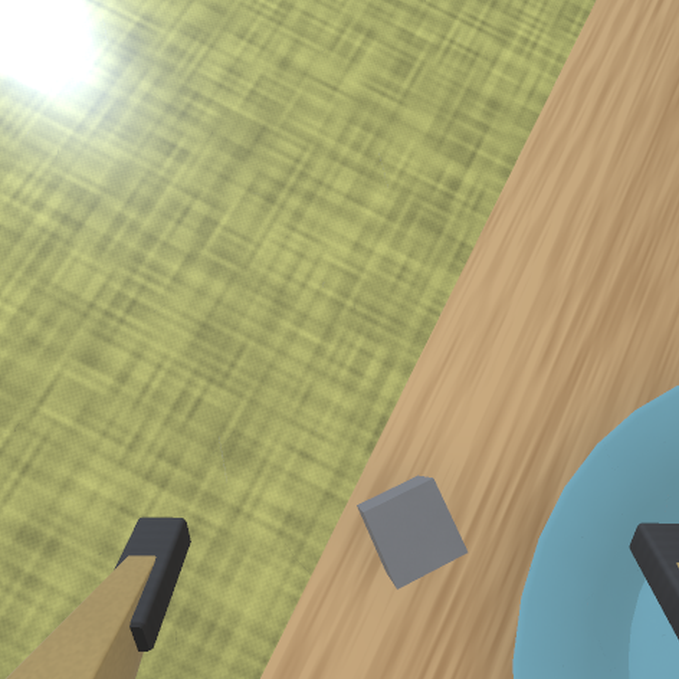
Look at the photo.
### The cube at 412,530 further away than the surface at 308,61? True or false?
false

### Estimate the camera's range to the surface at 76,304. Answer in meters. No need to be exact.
About 0.23 meters.

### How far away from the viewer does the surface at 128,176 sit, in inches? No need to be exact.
Approximately 10 inches.

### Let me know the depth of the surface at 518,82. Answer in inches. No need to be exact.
11 inches, roughly.

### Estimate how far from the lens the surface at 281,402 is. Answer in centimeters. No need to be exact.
It's about 22 centimeters away.

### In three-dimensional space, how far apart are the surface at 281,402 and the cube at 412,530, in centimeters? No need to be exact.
Just about 8 centimeters.

